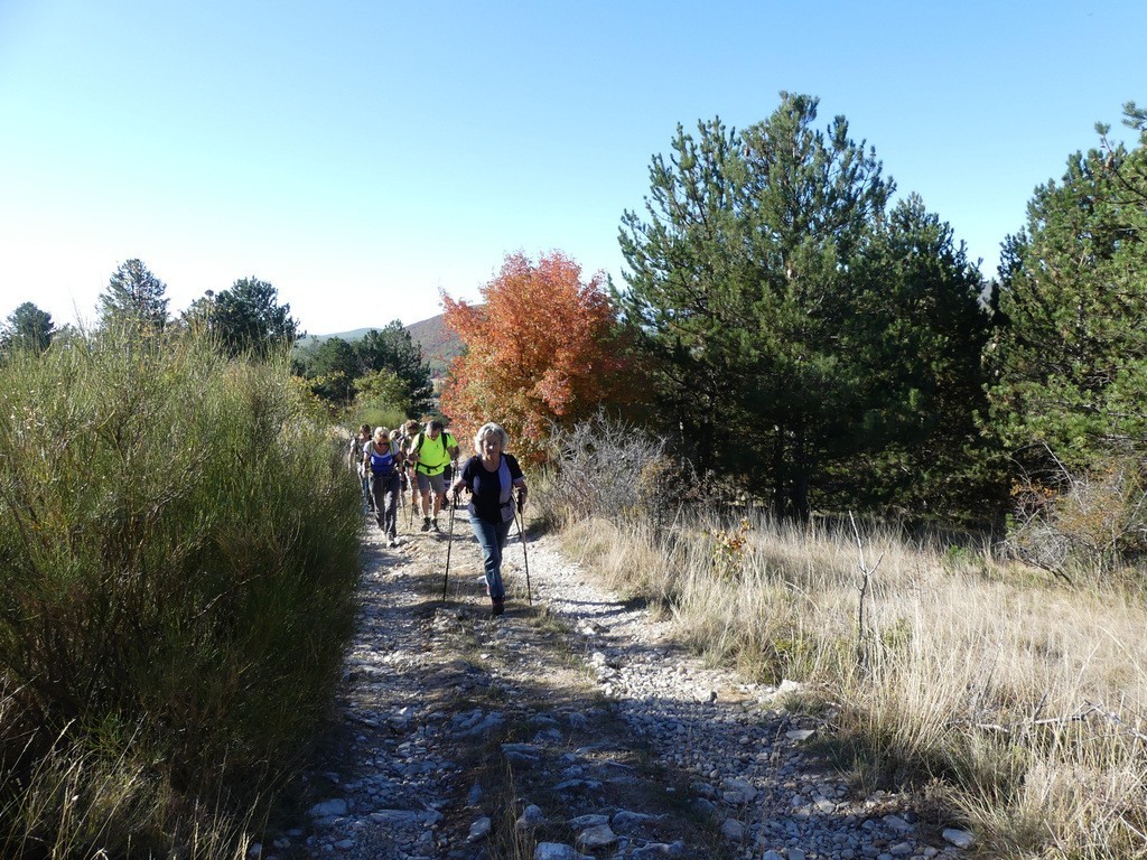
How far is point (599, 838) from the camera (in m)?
3.04
